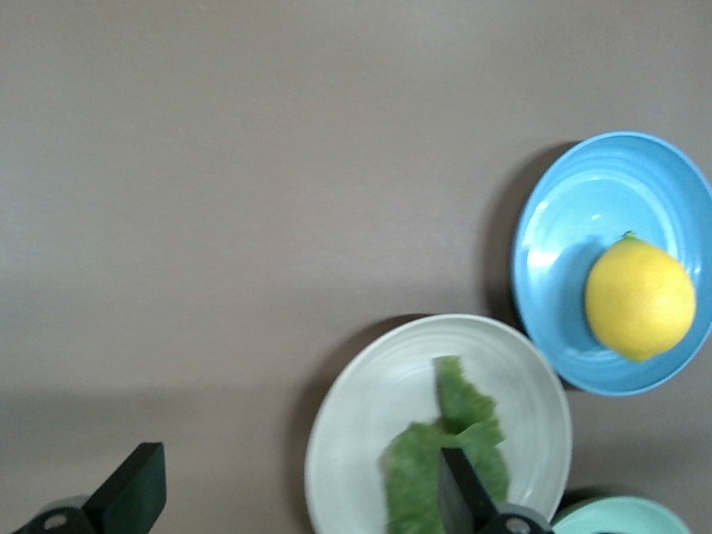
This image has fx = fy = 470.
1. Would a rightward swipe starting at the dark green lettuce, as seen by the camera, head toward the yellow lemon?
Yes.
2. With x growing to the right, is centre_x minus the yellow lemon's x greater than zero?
No.
